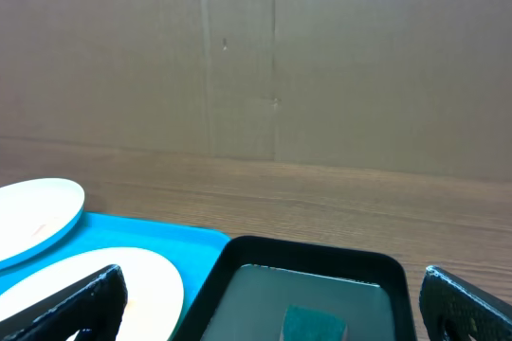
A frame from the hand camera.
Prompt: to get to the green sponge, which way does the gripper go and how far on each axis
Reply in plain English.
Response: Along the gripper's own axes, the green sponge is offset from the fingertips by 3.1 cm to the right, 15.7 cm down and 11.0 cm forward.

Prompt: how far r the fingers from the turquoise tray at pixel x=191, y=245
Reply in plain English.
Response: Distance from the fingertips to the turquoise tray: 33.1 cm.

